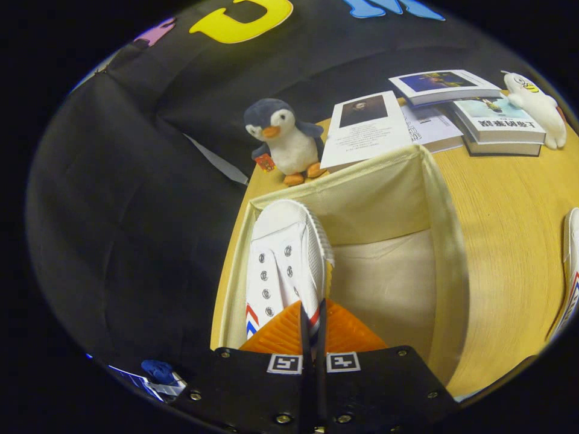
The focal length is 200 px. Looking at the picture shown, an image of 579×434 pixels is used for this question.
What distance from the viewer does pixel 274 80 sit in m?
0.532

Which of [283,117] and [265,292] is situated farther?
[283,117]

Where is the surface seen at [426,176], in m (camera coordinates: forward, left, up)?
(0.131, -0.110, 0.039)

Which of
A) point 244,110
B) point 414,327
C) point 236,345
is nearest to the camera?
point 236,345

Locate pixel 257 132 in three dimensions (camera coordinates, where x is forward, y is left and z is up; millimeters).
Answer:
(360, 67, 194)

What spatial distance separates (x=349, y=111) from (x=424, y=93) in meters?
0.197

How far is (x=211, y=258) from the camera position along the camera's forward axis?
2.832ft

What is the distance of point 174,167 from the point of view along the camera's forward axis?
0.753m

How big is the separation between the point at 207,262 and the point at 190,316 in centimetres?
31.4

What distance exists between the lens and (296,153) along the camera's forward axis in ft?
1.337

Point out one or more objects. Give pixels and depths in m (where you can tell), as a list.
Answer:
- leaflet (365, 129): 0.326 m
- white canvas shoe (283, 258): 0.148 m
- white plush toy (540, 108)
- penguin plush (283, 141): 0.387 m
- open cream fabric storage box (440, 241)
- wooden table (512, 229)

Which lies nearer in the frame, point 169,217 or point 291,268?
point 291,268

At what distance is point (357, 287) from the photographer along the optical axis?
0.268 m

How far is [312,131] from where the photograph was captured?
37.9 centimetres

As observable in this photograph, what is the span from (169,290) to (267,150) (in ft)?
2.452

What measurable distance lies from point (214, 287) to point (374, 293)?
2.669ft

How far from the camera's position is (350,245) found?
30.6cm

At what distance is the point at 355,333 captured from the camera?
0.084 metres
